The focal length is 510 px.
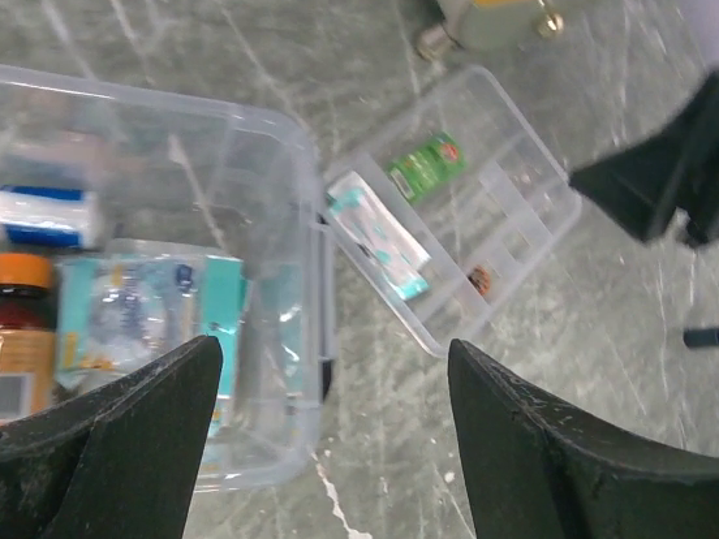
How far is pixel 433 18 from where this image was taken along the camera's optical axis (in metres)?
0.45

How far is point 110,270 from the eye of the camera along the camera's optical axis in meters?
0.28

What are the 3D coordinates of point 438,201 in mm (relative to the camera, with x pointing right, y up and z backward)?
(63, 54, -411)

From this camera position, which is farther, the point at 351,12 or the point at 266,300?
the point at 351,12

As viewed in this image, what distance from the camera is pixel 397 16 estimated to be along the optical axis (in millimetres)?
434

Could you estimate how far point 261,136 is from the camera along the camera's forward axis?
0.24 m

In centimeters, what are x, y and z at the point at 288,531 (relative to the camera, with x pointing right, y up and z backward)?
(-4.5, -16.6, -31.4)

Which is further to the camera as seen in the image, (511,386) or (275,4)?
(275,4)

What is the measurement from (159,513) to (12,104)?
0.603ft

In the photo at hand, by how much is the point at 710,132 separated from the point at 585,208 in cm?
21.0

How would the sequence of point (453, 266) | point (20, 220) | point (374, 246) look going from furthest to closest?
point (453, 266) → point (374, 246) → point (20, 220)

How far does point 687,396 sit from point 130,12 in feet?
1.85

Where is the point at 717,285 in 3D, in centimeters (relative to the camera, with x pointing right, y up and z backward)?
(37.1, -1.7, -52.8)

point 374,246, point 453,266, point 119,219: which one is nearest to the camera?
point 119,219

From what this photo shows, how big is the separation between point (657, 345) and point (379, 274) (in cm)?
29.1

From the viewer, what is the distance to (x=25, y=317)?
0.820 ft

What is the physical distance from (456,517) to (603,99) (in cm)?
42.0

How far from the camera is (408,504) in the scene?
34.9 centimetres

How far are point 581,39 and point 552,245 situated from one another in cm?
23.0

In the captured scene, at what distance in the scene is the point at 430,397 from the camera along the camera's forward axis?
372 mm

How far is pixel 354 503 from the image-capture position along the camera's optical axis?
33.5 centimetres

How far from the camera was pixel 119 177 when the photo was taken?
0.914ft

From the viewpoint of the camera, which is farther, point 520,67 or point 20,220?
point 520,67
